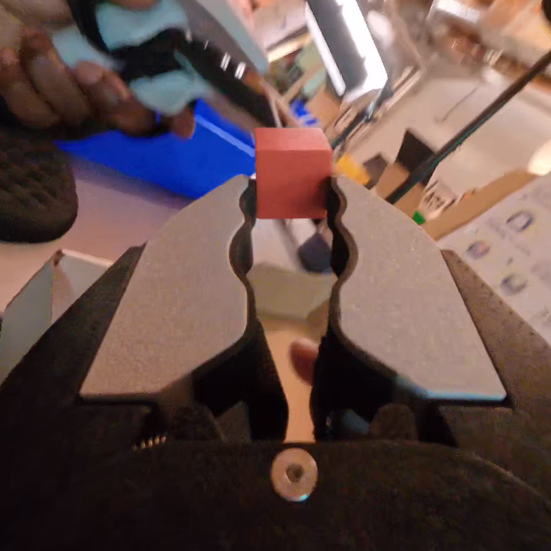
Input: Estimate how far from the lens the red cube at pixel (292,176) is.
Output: 12.6 centimeters
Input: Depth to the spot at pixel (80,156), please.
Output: 37.9 centimeters
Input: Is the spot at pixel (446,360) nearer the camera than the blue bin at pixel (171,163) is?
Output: Yes
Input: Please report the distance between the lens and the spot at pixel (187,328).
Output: 7.8 centimeters
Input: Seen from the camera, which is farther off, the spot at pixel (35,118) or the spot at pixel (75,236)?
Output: The spot at pixel (75,236)
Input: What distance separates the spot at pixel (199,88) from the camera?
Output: 18.6 centimeters
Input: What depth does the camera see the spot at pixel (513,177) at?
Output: 54.3 centimeters
